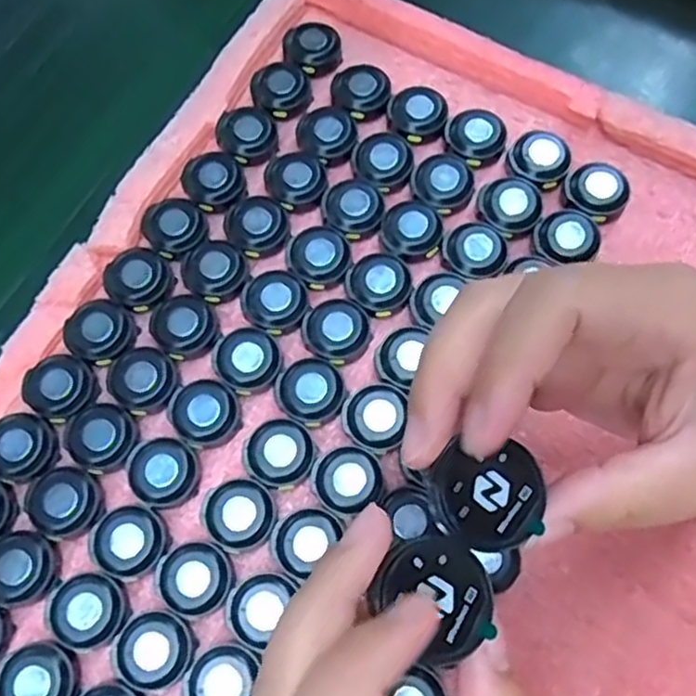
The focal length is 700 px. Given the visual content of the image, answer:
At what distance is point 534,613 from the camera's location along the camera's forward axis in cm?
28.4

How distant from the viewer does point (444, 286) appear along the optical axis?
12.52 inches

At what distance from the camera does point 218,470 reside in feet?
1.009

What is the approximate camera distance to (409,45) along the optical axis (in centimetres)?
38.0

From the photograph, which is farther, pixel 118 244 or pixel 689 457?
pixel 118 244

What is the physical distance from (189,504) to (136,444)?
0.035 metres

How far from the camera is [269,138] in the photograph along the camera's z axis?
354 millimetres

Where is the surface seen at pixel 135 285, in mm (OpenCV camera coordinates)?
(-99, -29, 325)

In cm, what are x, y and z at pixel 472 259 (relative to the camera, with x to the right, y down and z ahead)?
(5.8, -4.1, 32.4)

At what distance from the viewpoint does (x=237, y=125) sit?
354 mm

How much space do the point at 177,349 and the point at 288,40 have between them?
0.180m

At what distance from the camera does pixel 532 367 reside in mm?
167

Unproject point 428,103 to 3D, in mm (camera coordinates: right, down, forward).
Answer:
(40, -123, 353)

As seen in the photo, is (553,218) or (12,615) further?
(553,218)

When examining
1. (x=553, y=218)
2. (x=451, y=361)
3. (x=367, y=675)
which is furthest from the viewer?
(x=553, y=218)

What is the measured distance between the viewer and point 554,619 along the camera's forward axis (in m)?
0.283

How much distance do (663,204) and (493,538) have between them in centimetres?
23.4

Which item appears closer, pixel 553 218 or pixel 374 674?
pixel 374 674

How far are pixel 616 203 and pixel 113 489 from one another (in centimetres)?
26.5

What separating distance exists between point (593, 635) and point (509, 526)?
0.136 meters

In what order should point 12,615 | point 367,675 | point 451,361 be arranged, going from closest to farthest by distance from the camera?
1. point 367,675
2. point 451,361
3. point 12,615

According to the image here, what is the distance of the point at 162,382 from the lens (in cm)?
31.0

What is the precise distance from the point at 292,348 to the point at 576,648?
17.4 cm
